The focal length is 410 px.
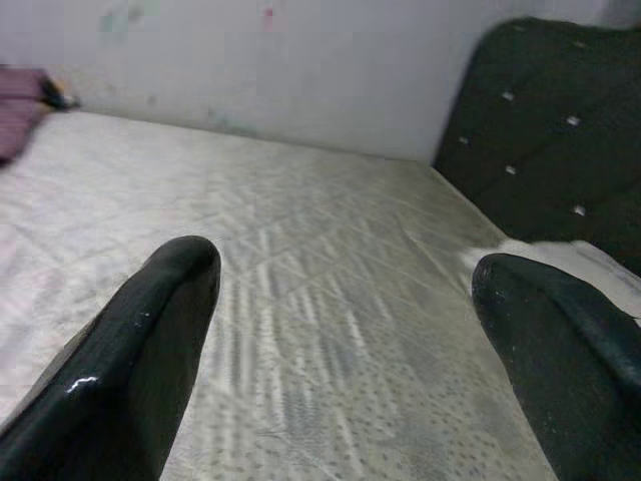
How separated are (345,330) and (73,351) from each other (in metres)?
0.635

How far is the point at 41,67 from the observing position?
1.192m

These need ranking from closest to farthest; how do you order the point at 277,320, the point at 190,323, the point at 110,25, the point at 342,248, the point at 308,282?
the point at 190,323
the point at 277,320
the point at 308,282
the point at 342,248
the point at 110,25

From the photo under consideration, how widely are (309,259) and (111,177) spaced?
51.2 centimetres

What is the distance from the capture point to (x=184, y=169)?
1.063 metres

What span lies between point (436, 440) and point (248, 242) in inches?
19.77

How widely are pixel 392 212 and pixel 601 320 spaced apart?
1077 millimetres

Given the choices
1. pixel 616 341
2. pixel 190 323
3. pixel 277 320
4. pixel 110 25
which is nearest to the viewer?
pixel 616 341

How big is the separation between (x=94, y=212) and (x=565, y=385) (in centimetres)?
89.2

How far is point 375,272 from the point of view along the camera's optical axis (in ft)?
2.801

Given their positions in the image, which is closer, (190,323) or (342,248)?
(190,323)

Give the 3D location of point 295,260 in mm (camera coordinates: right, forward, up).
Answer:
(-56, 821, -42)

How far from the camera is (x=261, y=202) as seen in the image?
1.000 meters

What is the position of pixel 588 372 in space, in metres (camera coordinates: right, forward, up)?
(0.043, 0.065, -0.022)

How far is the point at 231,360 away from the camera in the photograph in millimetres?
571

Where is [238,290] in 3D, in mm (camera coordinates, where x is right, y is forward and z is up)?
(-147, 702, -88)

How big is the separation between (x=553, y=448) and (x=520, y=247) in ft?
2.765

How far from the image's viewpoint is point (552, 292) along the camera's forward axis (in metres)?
0.077

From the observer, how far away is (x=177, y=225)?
831 millimetres

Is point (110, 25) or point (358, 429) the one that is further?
point (110, 25)

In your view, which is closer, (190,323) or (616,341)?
(616,341)

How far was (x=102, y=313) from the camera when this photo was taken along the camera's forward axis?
69 millimetres

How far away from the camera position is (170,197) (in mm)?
920
